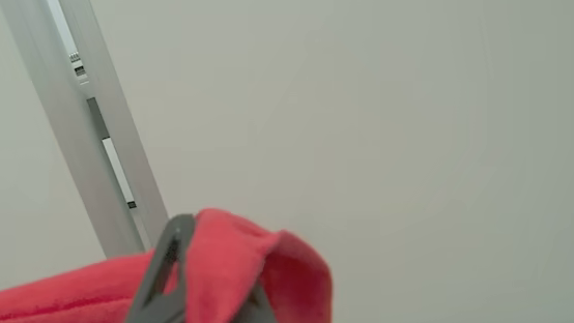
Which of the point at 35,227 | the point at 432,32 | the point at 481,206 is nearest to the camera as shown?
the point at 432,32

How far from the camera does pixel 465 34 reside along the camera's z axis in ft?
1.389

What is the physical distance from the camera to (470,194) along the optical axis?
1.497 feet

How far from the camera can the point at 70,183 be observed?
0.487 metres

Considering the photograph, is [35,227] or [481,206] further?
[35,227]

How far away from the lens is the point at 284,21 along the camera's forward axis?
0.431m

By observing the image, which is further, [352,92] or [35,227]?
[35,227]

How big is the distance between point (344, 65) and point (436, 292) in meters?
0.217

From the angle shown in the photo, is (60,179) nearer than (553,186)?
No

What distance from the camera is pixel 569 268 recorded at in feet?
1.532

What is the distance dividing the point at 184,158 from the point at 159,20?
0.411 ft

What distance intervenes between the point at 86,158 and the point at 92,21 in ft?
0.431

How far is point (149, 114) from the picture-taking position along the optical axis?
18.08 inches

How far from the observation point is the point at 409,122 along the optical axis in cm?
44.4

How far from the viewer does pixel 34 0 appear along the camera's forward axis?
44.9 centimetres

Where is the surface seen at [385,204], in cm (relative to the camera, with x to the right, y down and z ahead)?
(8.2, 3.8, 46.3)

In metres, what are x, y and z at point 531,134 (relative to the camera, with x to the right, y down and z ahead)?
(0.185, -0.020, 0.440)

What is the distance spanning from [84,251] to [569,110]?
1.459ft

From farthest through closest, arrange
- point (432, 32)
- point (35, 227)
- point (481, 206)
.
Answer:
point (35, 227) → point (481, 206) → point (432, 32)

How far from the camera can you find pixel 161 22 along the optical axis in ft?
1.440

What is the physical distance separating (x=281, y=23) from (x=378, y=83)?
0.092 metres

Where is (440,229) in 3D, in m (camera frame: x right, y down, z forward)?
(0.128, 0.058, 0.466)
